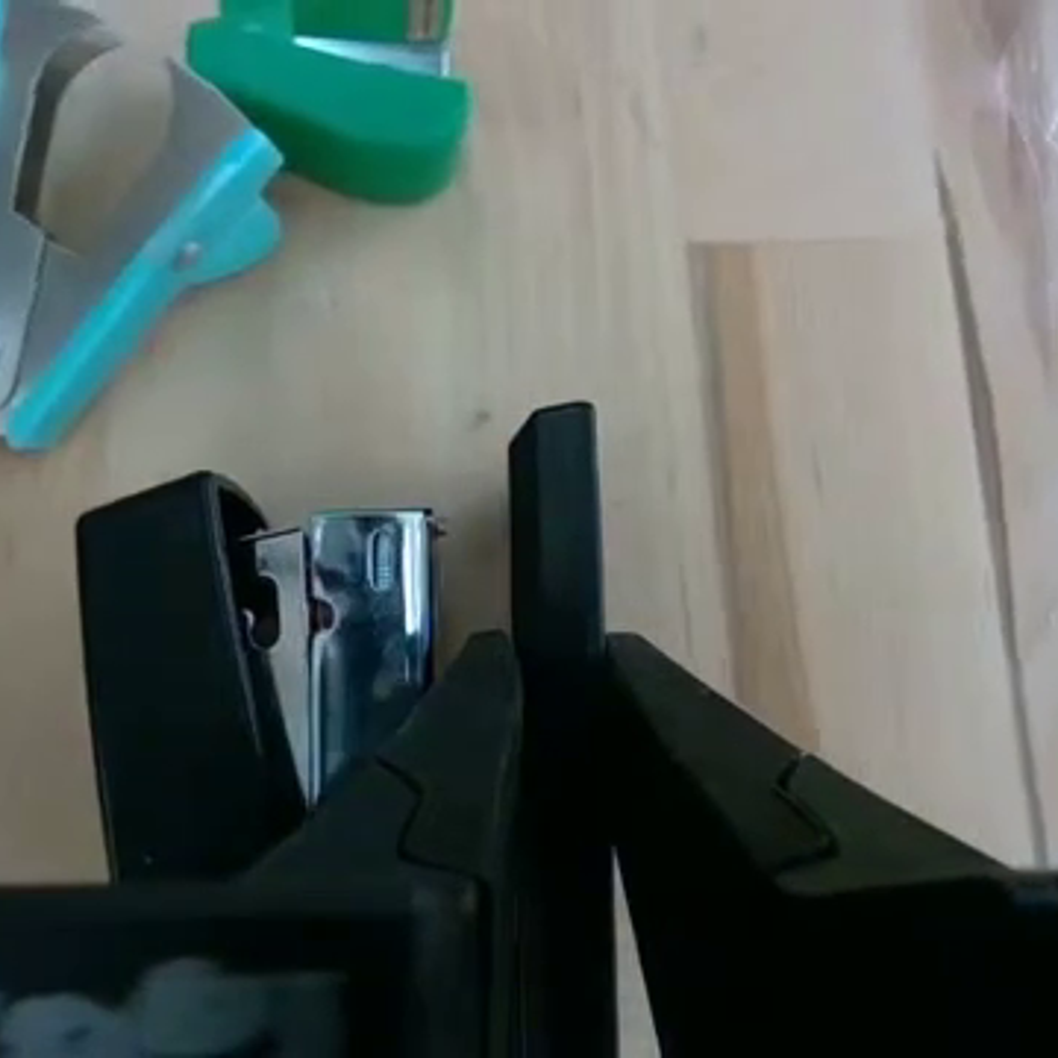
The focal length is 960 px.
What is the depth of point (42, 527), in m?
0.132
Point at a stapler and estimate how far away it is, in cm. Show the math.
Pixel: (330, 69)
Opposite edges: (236, 101), (468, 101)
Size in pixels = 468 - 236 = 232 px
Real size: about 3.1 cm
Depth = focal length * real size / size in pixels = 960 * 3.1 / 232 = 12.8 cm
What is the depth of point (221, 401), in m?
0.137
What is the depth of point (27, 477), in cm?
13.3
